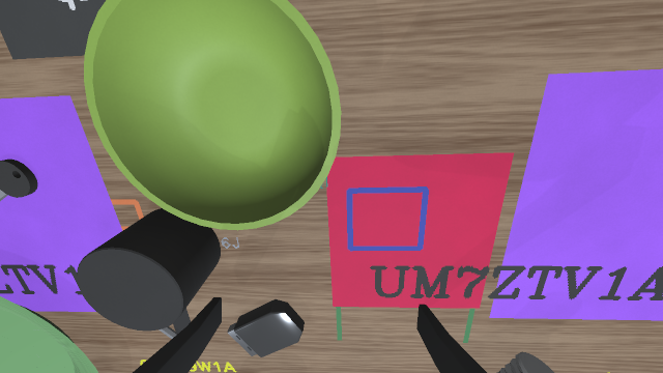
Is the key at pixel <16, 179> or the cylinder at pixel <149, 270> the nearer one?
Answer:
cylinder
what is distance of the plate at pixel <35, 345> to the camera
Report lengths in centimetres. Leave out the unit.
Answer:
17.8
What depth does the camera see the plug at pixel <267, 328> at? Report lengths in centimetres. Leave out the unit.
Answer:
15.0
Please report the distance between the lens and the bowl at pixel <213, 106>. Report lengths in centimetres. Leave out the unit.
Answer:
11.2
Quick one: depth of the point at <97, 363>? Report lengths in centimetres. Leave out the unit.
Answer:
18.8
